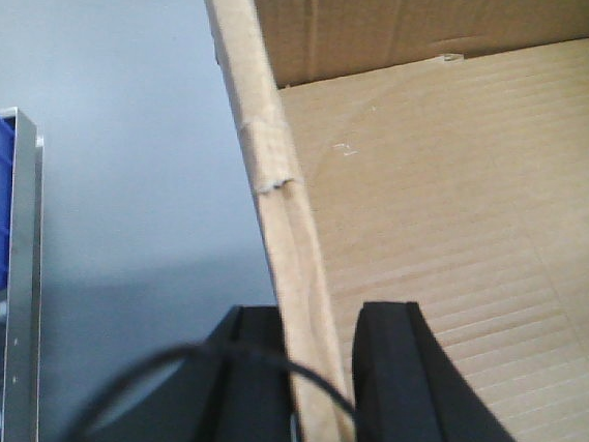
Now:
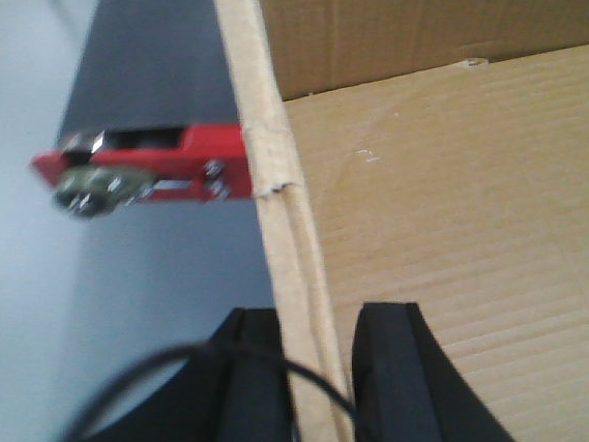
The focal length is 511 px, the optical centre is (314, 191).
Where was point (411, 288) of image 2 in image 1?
[388, 281]
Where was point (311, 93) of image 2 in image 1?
[288, 85]
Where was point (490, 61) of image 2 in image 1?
[465, 57]
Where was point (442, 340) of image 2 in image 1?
hidden
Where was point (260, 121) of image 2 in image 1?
moved
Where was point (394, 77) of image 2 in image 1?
[372, 72]
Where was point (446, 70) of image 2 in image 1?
[422, 66]
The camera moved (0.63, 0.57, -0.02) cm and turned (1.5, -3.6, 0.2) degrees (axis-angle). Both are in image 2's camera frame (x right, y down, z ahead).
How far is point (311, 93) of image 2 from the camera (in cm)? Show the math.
In image 1: (288, 85)
Lens distortion: small
Without the rotation = (288, 85) rotated by (-1.5, 3.6, -0.2) degrees = (320, 99)
Parallax in x = 320 - 311 = 9 px, too small to triangulate
Depth by eye ≈ 33.7 cm
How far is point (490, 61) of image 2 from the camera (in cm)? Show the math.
In image 1: (465, 57)
Lens distortion: small
Without the rotation = (465, 57) rotated by (-1.5, 3.6, -0.2) degrees = (499, 68)
Parallax in x = 499 - 490 = 9 px, too small to triangulate
Depth by eye ≈ 34.9 cm
